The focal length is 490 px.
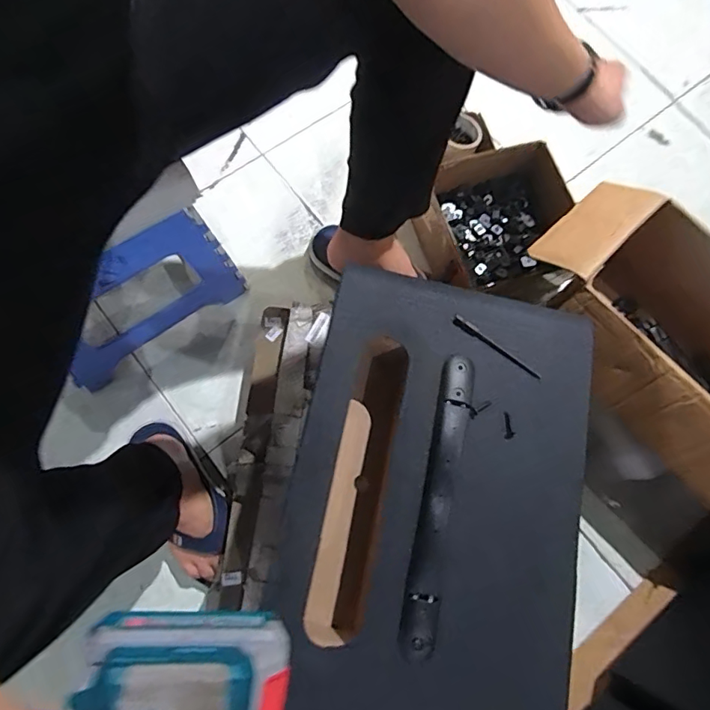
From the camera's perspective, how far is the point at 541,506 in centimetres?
43.2

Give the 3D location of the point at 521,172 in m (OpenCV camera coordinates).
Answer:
(0.299, -0.327, 0.879)

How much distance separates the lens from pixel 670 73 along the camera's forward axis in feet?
3.668

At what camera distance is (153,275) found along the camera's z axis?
33.56 inches

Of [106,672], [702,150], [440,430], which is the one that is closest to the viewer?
[106,672]

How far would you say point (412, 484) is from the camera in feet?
1.442

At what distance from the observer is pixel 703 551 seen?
762 mm

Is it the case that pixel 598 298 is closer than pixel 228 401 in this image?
Yes

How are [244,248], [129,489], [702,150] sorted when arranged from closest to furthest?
[129,489]
[244,248]
[702,150]

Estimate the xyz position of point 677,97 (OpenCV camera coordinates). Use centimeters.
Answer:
(72.3, -57.7, 109.9)

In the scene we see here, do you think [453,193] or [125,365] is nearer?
[125,365]

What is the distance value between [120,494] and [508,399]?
0.422 m

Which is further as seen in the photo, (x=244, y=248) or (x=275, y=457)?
(x=244, y=248)

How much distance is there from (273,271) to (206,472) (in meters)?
0.365

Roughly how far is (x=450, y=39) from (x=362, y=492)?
0.413 metres

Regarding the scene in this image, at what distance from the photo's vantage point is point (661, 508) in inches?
32.65

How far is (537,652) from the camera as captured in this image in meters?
0.390

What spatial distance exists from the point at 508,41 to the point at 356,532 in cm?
46.2

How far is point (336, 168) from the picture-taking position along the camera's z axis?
93.1 centimetres

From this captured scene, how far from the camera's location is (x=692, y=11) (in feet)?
3.836

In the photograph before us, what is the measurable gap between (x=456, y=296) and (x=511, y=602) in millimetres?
278

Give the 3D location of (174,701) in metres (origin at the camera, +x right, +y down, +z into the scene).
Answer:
(-0.092, 0.177, 0.250)

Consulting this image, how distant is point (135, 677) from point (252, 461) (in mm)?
436
